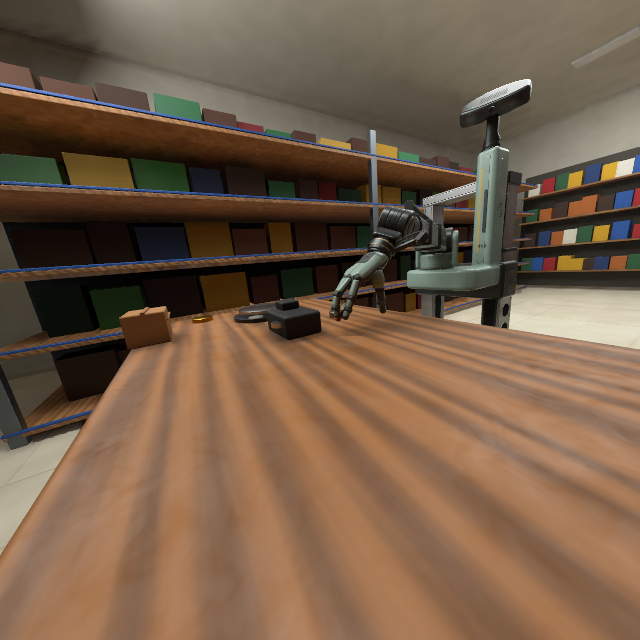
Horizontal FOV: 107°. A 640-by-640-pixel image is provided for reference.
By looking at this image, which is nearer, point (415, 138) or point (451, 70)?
point (451, 70)

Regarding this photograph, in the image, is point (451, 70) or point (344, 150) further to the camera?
point (451, 70)

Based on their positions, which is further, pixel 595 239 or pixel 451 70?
pixel 595 239

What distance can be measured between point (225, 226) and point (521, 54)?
455.5 centimetres

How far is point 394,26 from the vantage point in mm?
2606

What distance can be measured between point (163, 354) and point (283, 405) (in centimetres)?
37.1

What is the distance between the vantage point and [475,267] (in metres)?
1.032

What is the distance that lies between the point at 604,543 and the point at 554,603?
0.050 metres

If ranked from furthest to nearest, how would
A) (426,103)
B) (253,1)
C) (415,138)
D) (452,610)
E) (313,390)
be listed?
1. (415,138)
2. (426,103)
3. (253,1)
4. (313,390)
5. (452,610)

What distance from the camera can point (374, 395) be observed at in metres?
0.280

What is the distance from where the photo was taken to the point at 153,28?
7.849 feet

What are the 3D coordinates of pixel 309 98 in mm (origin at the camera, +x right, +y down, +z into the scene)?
(-160, -3380, 3608)

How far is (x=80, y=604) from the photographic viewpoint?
0.394 ft

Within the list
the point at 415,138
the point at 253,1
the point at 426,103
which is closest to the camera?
the point at 253,1

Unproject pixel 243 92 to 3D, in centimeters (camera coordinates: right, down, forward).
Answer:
(-108.7, -323.1, 335.8)

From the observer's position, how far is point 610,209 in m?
4.024

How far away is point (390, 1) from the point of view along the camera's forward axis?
7.703 feet

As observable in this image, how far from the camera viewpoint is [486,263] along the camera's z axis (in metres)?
1.036

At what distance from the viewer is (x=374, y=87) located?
11.500 feet

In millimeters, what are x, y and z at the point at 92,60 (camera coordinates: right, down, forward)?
(-2488, -2838, 2586)

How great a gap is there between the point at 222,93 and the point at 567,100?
5.974 m

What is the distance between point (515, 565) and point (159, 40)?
4.318 m

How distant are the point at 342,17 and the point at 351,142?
112.4 cm
